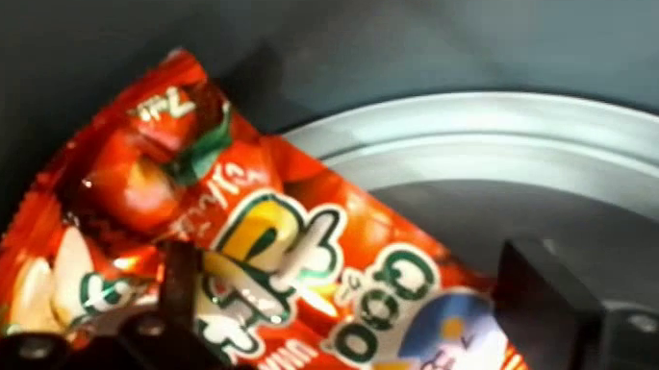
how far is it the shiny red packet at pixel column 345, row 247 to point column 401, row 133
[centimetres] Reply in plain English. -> It comes to 3.6 centimetres.
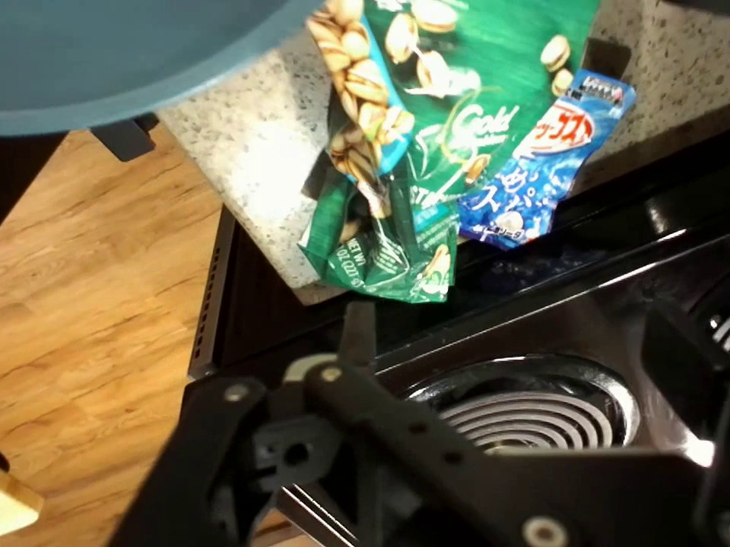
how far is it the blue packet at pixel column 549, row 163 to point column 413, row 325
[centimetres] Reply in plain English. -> It comes to 12.6 centimetres.
